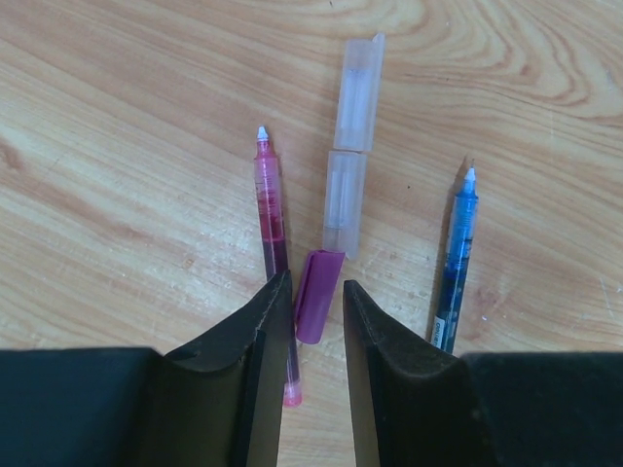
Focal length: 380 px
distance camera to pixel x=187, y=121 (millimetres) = 153
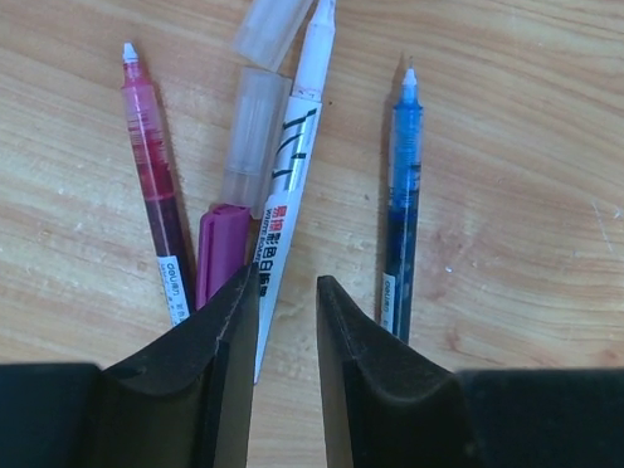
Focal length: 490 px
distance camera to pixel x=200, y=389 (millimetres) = 64
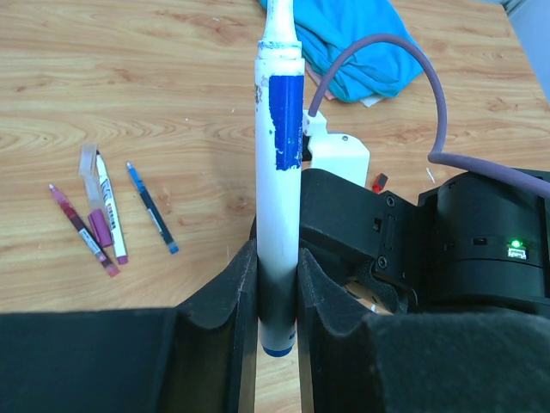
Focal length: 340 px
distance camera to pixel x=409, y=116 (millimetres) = 560
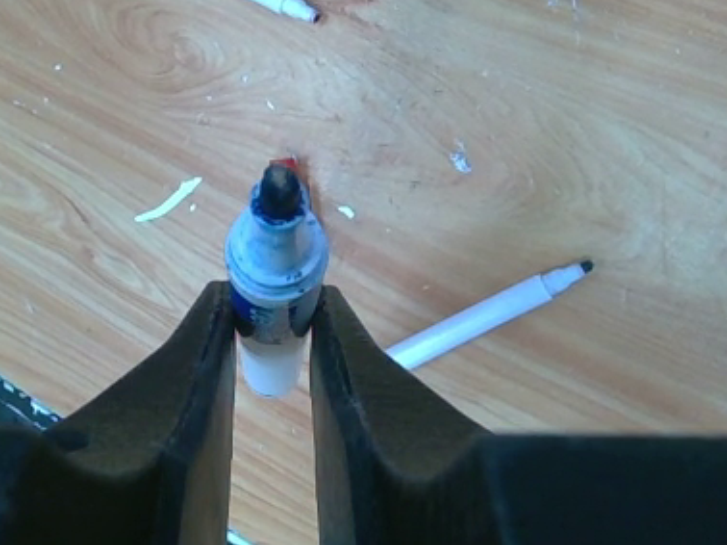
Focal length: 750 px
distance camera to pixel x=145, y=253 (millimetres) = 289
